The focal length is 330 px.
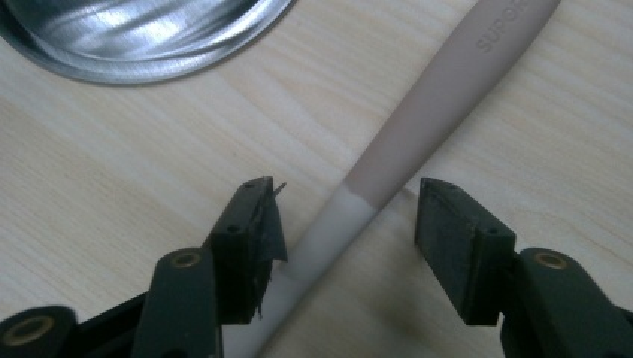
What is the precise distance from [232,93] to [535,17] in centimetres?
11.0

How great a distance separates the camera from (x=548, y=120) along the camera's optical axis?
0.402 ft

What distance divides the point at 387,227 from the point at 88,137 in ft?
0.389

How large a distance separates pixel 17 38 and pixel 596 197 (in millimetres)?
231

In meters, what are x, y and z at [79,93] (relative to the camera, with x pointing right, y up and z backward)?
(-0.094, 0.034, -0.128)

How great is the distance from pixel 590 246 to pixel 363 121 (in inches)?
3.64

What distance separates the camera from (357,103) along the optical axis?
12.5 centimetres

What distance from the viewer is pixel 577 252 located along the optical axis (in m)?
0.114

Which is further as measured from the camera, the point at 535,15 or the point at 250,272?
the point at 535,15

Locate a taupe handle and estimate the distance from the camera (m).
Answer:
(418, 126), 0.108 m

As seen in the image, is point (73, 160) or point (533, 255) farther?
point (73, 160)

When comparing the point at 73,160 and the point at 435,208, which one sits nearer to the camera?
the point at 435,208

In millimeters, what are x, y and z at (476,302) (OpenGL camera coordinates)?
(35, -27, -70)

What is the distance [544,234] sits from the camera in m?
0.116

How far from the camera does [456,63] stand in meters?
0.108

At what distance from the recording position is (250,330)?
90 millimetres

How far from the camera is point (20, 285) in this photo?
0.378 ft

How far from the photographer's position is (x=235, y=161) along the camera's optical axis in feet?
0.400
